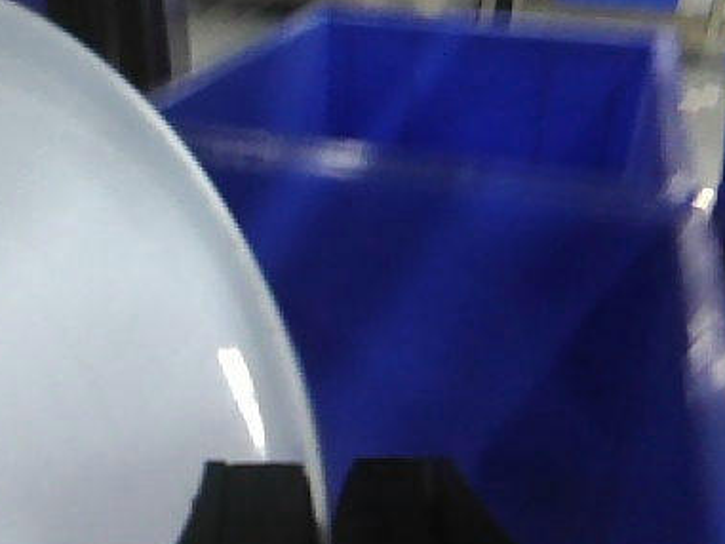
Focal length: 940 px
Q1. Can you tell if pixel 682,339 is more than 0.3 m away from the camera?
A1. Yes

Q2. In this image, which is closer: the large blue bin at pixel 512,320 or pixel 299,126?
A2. large blue bin at pixel 512,320

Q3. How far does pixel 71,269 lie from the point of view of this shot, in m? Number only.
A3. 0.165

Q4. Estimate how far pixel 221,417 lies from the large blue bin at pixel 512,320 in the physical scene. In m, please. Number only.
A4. 0.369

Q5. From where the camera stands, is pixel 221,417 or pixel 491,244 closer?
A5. pixel 221,417

